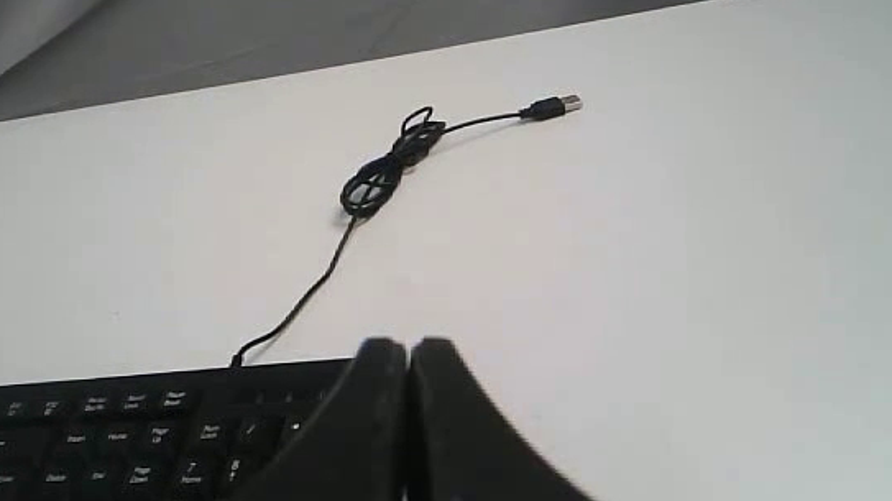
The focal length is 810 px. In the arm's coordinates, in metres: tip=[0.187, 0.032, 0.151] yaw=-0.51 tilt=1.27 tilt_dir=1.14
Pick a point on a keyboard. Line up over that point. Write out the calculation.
Keyboard: at (15, 490)
Spot straight below the gripper: below the image
Error right in the image ≈ -0.194 m
Error up in the image ≈ 0.118 m
Image right, in the arm's axes = (cos(yaw), sin(yaw)) = (cos(-0.51), sin(-0.51)) = (0.873, -0.488)
Image up, in the arm's axes = (-sin(yaw), cos(yaw)) = (0.488, 0.873)
Move = error right × image right + error up × image up = -0.194 × (0.873, -0.488) + 0.118 × (0.488, 0.873) = (-0.112, 0.198) m
Target = tip + move = (0.187, 0.032) + (-0.112, 0.198) = (0.075, 0.230) m
Length of the move = √((-0.112)² + 0.198²) = 0.227 m
Lined up before moving (within 0.02 m)? 0.227 ≥ 0.02, so no
